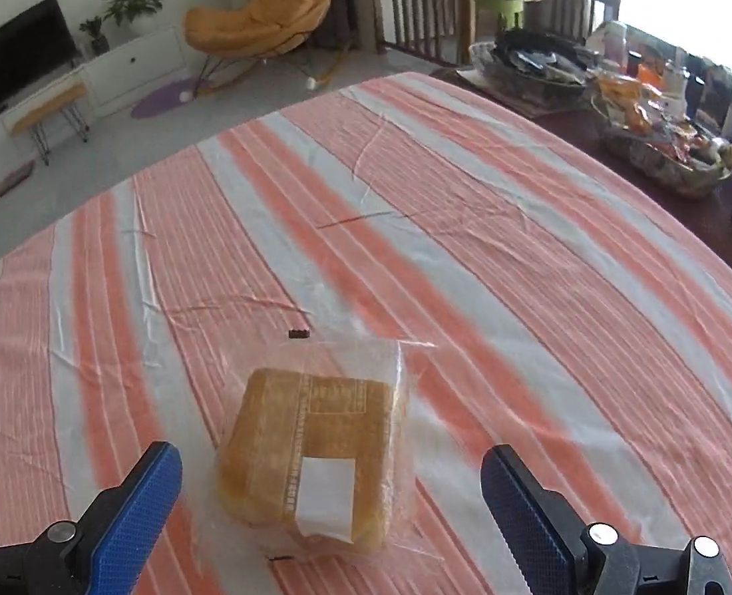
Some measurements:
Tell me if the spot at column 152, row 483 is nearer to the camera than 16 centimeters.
yes
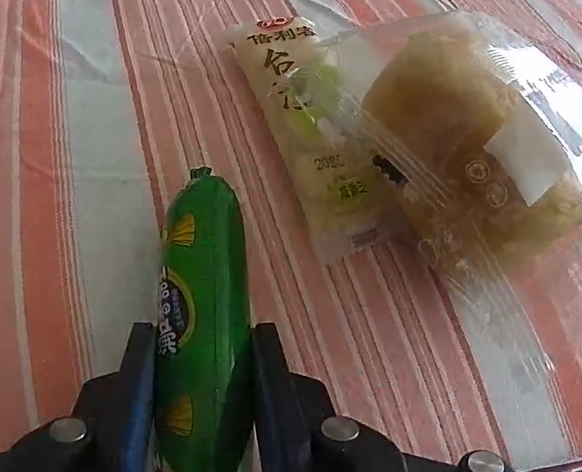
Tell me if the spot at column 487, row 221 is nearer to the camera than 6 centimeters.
no
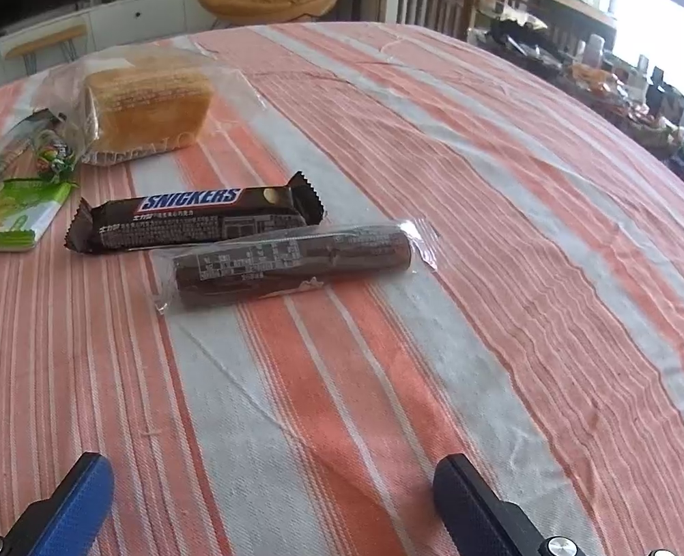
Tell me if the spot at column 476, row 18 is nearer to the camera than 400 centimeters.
yes
